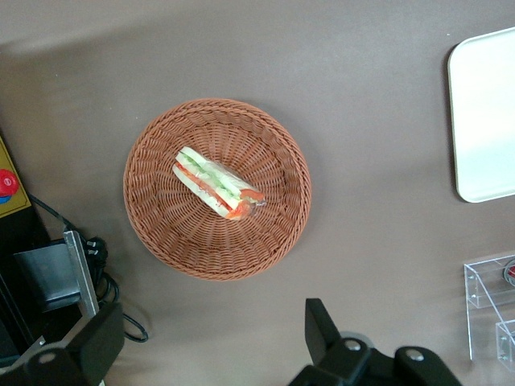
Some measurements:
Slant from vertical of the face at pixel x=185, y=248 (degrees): 34
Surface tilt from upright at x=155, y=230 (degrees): 29
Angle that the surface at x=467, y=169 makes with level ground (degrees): 1
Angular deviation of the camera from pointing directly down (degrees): 14
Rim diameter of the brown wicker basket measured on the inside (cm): 27
